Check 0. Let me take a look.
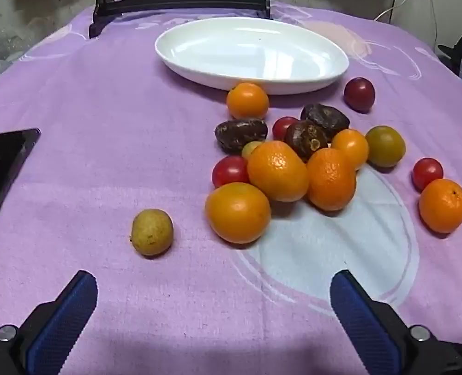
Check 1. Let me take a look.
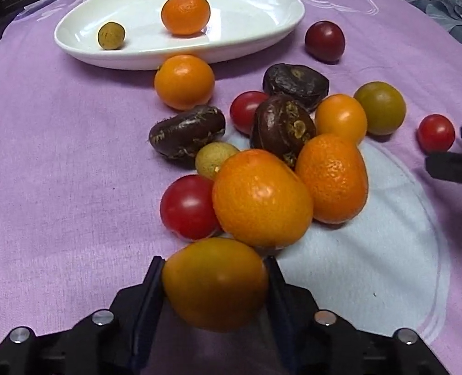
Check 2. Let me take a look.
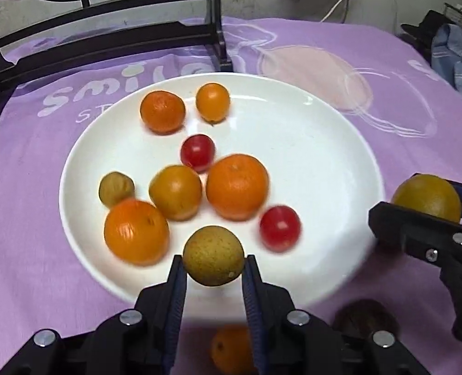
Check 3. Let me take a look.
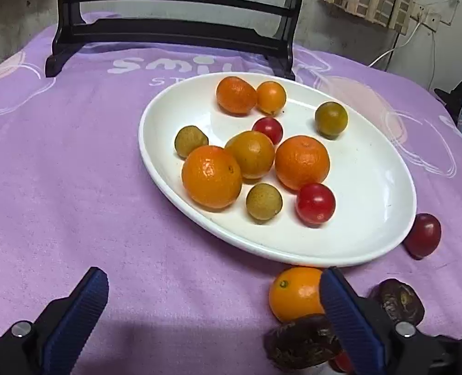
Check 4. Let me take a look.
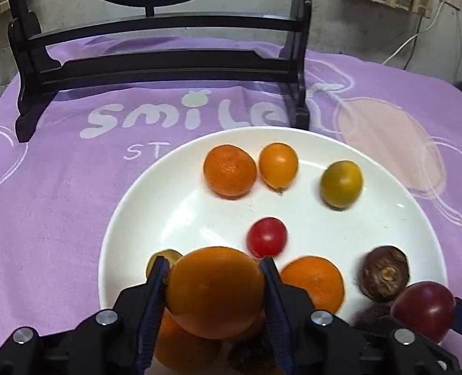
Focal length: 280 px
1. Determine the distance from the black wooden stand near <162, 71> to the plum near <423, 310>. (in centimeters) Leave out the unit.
34.3
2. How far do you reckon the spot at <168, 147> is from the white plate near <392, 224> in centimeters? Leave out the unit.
22.1
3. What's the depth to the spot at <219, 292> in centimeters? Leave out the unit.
9.4
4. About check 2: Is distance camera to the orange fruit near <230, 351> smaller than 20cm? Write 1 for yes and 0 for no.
1
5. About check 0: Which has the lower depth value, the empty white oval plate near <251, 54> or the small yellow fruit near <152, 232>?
small yellow fruit
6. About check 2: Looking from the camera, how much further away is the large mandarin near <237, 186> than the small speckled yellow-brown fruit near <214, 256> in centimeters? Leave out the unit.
8.3
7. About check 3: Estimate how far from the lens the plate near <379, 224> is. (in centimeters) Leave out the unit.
21.8
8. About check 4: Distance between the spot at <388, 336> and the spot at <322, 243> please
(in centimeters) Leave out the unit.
15.1
